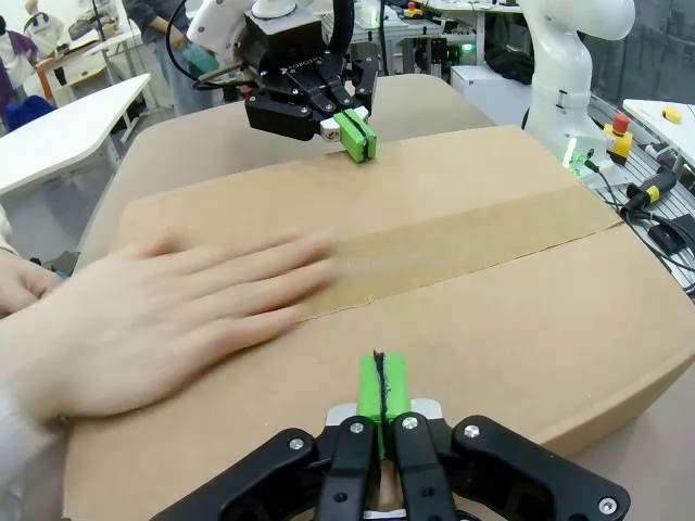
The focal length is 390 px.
how far away is the point at (x=324, y=277) from the camera in this shot
(Unit: mm) A rough figure will do. Leave out the unit.
=> 207
how far away is the point at (x=411, y=203) from the camera in this shot
(Unit: mm) A rough figure will do. Leave out the unit.
=> 240
how far away is the point at (x=42, y=444) from the camera in this shot
(Unit: mm) A rough figure will do. Leave out the unit.
=> 135
how far away is the point at (x=109, y=342) from the camera in this shot
(Unit: mm) A rough figure will do. Leave out the unit.
=> 160
how far away is the point at (x=325, y=93) from the camera in this shot
(Unit: mm) A rough figure will do. Leave out the unit.
=> 296
how far away is the point at (x=641, y=270) from the camera in this shot
(Unit: mm) A rough figure will do. Leave out the unit.
=> 181
Estimate how far from the lens the point at (x=252, y=480) is. (Unit: mm) A rough figure will do. Leave out the unit.
=> 84
